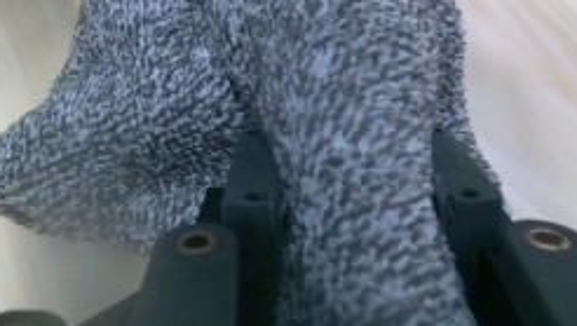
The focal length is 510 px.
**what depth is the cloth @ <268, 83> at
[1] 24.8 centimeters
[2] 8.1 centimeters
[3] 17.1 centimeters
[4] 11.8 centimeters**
2

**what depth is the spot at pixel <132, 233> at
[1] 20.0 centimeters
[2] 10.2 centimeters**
2

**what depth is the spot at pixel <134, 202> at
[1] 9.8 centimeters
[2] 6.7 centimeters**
1

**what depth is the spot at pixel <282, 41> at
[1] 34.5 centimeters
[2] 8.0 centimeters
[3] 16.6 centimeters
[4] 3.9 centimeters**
2

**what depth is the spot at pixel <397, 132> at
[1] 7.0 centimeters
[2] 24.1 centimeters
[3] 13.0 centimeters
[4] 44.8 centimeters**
1

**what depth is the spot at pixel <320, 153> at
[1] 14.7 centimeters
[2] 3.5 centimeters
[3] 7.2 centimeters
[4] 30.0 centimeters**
3

